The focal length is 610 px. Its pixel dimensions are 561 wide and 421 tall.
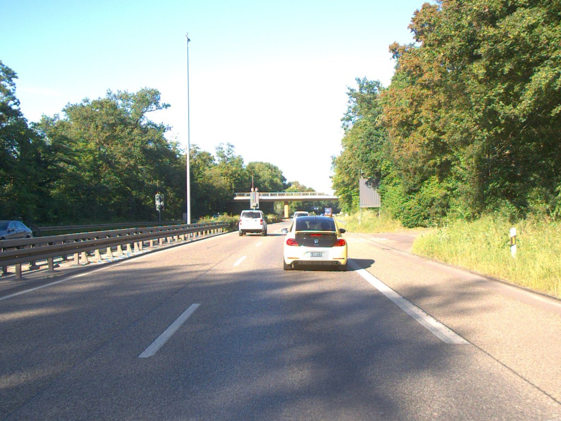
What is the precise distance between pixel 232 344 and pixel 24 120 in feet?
186

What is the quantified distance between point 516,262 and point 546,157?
23.8 feet

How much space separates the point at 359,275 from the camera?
15757 mm

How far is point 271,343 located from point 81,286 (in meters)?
7.17

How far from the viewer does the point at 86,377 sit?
19.0 feet

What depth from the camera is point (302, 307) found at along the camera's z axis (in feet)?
34.2

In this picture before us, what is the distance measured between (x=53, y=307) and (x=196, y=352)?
4.27m

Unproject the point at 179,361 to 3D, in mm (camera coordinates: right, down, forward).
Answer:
(-1072, 1522, 6421)

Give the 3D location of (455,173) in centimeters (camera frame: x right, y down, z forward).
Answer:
(885, -177, 3056)

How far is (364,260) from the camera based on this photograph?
20930 mm

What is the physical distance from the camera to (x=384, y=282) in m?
14.2

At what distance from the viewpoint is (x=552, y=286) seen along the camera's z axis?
11.8m

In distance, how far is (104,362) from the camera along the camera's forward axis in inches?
249

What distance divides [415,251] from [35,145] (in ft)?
118

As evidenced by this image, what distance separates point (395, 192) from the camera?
49.3m

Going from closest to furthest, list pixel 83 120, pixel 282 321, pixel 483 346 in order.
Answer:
pixel 483 346 → pixel 282 321 → pixel 83 120

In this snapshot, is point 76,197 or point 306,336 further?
point 76,197

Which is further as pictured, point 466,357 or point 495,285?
point 495,285

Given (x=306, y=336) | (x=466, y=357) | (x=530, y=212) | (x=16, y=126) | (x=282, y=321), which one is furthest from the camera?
(x=16, y=126)

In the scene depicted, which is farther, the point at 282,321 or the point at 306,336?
the point at 282,321

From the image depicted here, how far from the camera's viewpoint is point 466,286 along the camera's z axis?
532 inches

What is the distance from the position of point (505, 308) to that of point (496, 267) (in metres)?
4.99

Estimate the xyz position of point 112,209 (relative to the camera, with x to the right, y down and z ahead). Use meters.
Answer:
(-21.24, -0.10, 76.75)
